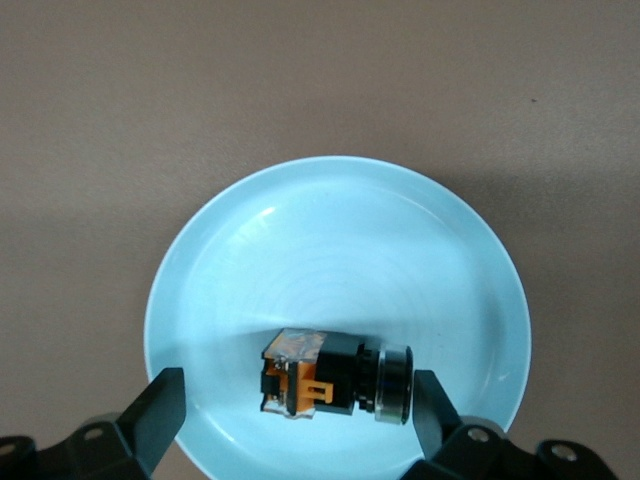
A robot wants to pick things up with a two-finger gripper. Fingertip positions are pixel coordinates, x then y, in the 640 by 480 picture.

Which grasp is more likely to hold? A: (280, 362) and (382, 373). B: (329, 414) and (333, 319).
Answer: B

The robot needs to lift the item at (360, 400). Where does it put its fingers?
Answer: [[334, 418], [338, 315]]

